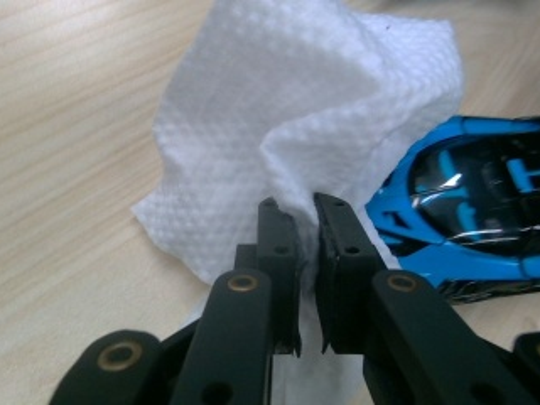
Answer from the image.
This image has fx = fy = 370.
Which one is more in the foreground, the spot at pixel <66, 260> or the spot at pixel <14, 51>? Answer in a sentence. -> It's the spot at pixel <66, 260>.
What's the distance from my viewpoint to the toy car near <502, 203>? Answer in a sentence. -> The toy car near <502, 203> sits about 5 inches away.
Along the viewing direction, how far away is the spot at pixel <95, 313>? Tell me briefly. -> About 4 inches.
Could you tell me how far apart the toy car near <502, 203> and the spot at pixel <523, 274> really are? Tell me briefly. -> Estimated: 1 inch.
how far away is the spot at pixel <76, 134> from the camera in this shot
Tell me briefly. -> Looks like 5 inches.
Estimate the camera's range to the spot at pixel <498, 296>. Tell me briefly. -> About 5 inches from the camera.
